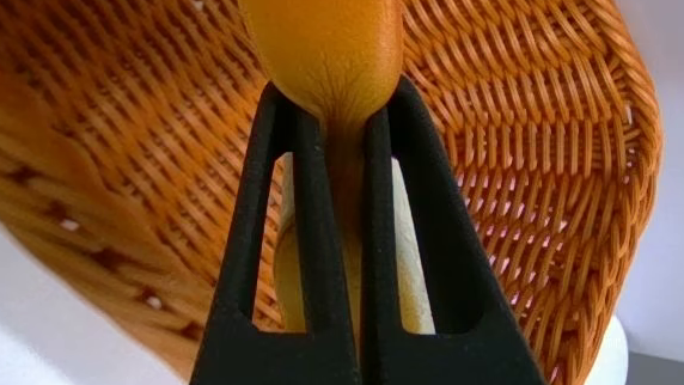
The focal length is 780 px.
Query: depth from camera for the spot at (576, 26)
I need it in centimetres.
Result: 28.4
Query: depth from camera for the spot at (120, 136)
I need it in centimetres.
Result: 23.5
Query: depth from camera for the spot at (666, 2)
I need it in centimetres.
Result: 28.2
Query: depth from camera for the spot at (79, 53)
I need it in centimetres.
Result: 22.4
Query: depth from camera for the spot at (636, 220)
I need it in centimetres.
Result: 29.5
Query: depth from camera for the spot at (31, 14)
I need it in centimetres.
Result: 21.3
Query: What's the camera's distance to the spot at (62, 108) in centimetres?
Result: 22.2
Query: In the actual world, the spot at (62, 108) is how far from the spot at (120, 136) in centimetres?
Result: 2.0
